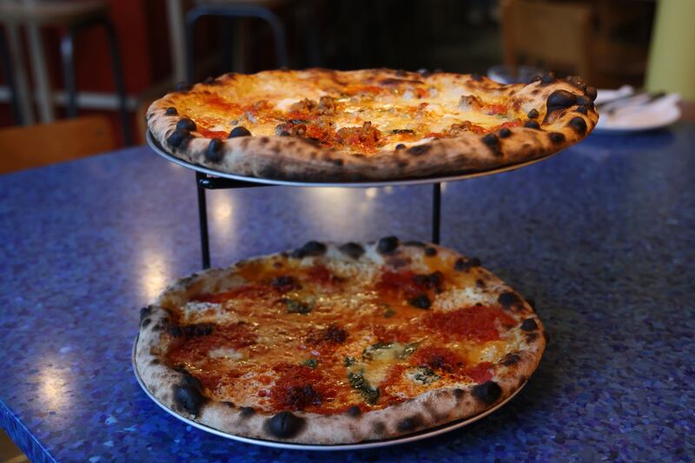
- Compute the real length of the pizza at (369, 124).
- 32.0cm.
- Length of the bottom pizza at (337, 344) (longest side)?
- I'd say 28.8cm.
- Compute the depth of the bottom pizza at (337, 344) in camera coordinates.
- It's 84.9cm away.
